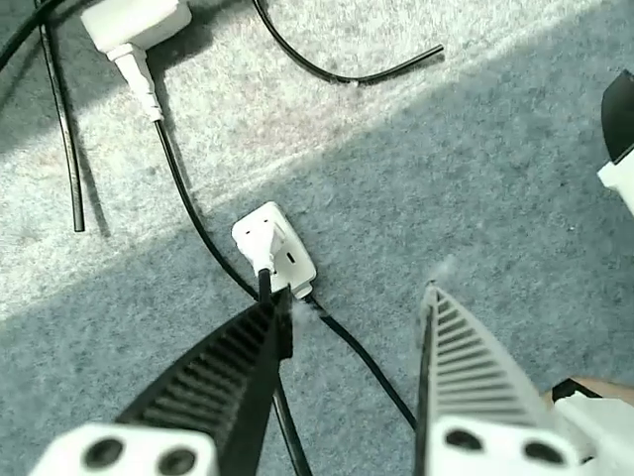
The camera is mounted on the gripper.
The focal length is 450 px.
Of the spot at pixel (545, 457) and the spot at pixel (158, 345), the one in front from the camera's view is the spot at pixel (545, 457).
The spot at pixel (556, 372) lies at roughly 11.2 in from the camera.
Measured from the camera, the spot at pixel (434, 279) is 10.8 in away.
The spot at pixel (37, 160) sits 10.2 in from the camera.
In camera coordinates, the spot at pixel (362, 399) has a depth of 11.1 in.
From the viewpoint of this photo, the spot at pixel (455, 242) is 10.7 in away.
